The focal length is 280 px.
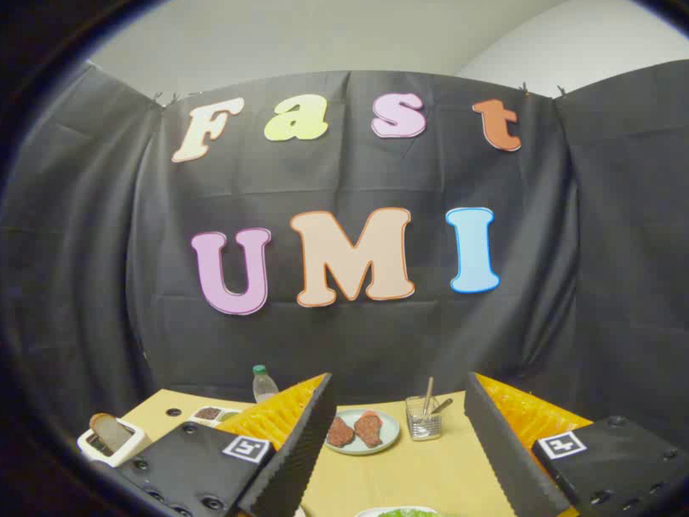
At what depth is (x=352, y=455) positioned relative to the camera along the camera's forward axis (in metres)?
0.467

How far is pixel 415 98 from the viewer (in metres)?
0.802

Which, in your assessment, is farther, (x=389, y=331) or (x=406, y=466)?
(x=389, y=331)

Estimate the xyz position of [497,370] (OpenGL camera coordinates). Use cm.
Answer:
(49.2, -43.2, -74.6)

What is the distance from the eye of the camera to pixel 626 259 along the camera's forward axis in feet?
1.632

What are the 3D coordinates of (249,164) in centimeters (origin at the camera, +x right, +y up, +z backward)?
(-32.9, 35.2, -83.8)

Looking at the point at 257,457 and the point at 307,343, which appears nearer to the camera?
the point at 257,457

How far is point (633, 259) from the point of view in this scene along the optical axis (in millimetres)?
473

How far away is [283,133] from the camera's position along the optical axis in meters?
0.831

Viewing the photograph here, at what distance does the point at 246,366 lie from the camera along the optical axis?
0.834 m

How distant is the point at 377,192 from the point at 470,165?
0.325 meters

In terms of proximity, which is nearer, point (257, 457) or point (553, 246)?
point (257, 457)

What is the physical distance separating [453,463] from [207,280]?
0.902 metres

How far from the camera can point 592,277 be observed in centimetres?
63.5

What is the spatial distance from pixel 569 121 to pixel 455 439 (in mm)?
1289

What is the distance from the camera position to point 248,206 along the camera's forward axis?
2.736 ft

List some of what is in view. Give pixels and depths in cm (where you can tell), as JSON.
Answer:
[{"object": "white toaster", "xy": [111, 445]}, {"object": "clear glass holder", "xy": [422, 419]}, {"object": "little white dish", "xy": [215, 415], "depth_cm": 60.5}, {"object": "pale round plate", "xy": [387, 439], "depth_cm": 50.8}, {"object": "light wooden table", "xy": [442, 480]}, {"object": "green cap", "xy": [260, 371], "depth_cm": 56.1}]

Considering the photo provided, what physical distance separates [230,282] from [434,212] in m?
0.685
